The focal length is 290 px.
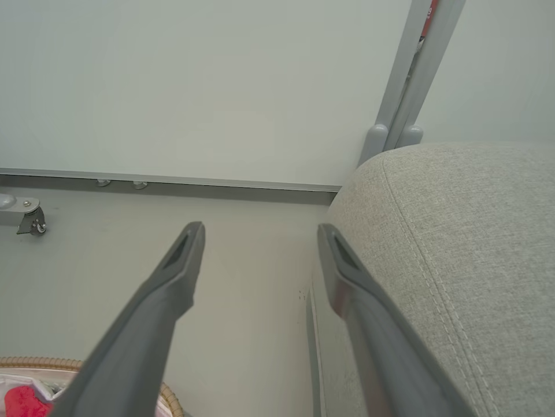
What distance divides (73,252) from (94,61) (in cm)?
37.4

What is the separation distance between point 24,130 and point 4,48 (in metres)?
0.17

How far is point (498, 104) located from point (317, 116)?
12.63 inches

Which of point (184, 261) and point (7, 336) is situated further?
point (7, 336)

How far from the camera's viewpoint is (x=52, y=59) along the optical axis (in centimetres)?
45.4

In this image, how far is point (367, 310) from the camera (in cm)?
7.7

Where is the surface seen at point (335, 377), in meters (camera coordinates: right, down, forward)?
(0.054, 0.160, 0.273)

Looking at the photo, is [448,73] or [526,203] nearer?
[526,203]

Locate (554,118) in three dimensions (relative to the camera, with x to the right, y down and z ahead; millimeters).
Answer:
(509, -166, 547)

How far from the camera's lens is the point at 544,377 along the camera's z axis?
148 millimetres

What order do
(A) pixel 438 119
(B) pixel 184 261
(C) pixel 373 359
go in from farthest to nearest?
(A) pixel 438 119 → (B) pixel 184 261 → (C) pixel 373 359

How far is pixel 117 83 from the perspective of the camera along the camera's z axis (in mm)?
488

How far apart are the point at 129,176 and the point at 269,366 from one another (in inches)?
19.47

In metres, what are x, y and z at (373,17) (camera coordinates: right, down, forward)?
(0.147, -0.293, 0.443)

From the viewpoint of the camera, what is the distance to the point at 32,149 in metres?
0.57

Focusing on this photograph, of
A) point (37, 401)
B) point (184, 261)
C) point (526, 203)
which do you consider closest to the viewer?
point (184, 261)

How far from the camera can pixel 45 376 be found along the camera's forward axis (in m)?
0.29

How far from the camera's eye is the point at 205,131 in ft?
1.83

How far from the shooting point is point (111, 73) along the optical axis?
1.565 feet

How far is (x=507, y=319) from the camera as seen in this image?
0.17 meters

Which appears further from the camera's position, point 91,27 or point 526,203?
point 91,27

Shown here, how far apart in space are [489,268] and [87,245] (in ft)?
2.14

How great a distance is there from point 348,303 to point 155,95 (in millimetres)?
545
